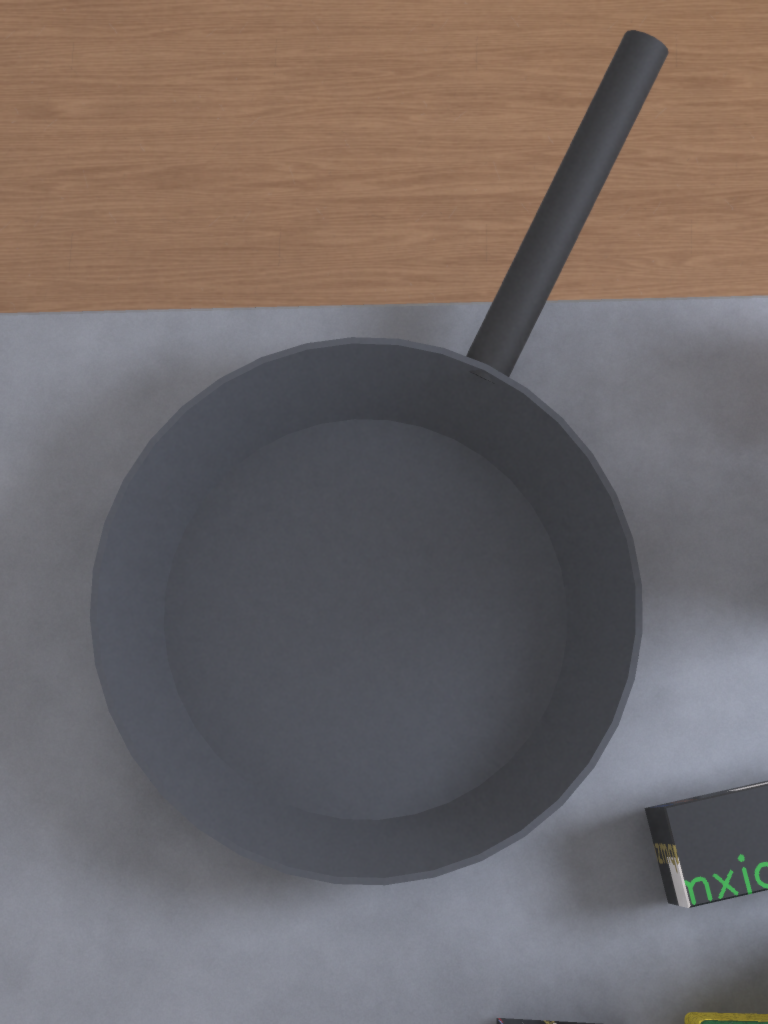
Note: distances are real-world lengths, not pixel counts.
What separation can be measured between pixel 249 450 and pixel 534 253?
0.524ft

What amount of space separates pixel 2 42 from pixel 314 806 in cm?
136.6

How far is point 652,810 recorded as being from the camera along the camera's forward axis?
0.67 m

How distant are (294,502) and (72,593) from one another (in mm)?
111

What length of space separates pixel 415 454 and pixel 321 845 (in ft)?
0.61

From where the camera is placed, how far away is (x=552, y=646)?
2.274 ft

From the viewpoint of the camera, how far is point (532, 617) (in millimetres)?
696

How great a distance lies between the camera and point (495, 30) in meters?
1.80

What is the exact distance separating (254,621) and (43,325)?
0.18 metres

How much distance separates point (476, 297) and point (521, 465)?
105.7 centimetres

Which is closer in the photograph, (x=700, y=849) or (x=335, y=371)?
(x=700, y=849)

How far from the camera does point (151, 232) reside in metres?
1.74

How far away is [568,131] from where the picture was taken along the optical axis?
69.95 inches

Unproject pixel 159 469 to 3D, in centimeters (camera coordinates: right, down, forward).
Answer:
(-10.0, -1.9, 67.3)

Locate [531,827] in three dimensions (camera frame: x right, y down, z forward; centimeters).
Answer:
(6.2, 13.3, 63.6)

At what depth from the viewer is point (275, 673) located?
0.69 meters

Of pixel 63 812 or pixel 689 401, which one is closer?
pixel 63 812

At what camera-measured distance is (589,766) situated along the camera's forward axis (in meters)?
0.64

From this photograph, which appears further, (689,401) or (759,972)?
(689,401)

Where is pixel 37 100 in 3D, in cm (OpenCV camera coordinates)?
(-40.6, -48.2, 176.6)

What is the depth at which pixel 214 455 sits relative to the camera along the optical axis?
694 mm
